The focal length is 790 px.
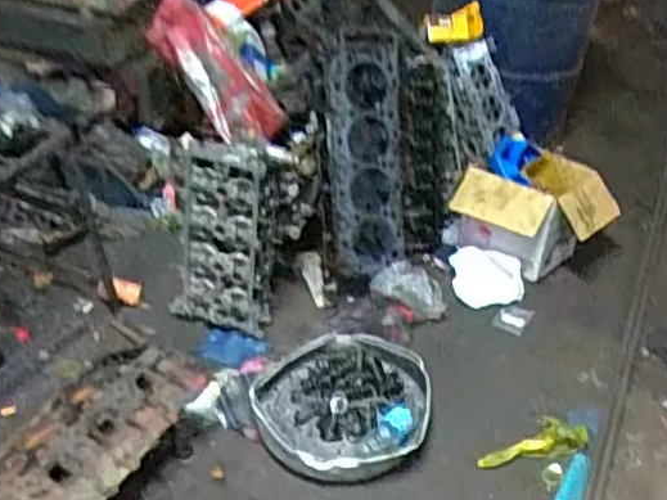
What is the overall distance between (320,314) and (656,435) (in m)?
0.971

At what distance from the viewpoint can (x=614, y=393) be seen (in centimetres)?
198.9

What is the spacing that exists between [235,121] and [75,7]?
807 millimetres

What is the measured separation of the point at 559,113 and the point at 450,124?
43.0 centimetres

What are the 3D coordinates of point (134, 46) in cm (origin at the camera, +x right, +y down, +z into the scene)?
(-58.5, -60.1, 256.4)

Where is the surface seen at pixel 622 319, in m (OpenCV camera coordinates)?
(0.844, 0.199, 2.211)

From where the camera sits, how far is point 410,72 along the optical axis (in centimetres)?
243.7

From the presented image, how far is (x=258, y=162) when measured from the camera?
198.3cm

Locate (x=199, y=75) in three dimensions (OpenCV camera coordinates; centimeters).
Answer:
(-36.5, -48.4, 236.2)

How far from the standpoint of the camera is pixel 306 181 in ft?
7.066

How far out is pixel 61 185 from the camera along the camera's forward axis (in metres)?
2.586

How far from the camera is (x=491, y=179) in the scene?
7.636ft

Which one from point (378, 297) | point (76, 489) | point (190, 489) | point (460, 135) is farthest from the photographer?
point (460, 135)

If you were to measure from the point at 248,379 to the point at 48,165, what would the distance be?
1032 mm

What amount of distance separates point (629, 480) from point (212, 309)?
116.2 centimetres

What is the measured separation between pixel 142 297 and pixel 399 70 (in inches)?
39.07

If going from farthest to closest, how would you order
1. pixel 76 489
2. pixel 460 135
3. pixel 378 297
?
1. pixel 460 135
2. pixel 378 297
3. pixel 76 489

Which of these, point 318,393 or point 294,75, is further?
point 294,75

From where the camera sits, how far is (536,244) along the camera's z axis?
231.1cm

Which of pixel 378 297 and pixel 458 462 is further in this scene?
pixel 378 297

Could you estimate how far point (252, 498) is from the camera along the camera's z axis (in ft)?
5.655

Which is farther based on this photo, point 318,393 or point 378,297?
point 378,297

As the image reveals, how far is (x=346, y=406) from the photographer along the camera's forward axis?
6.332ft
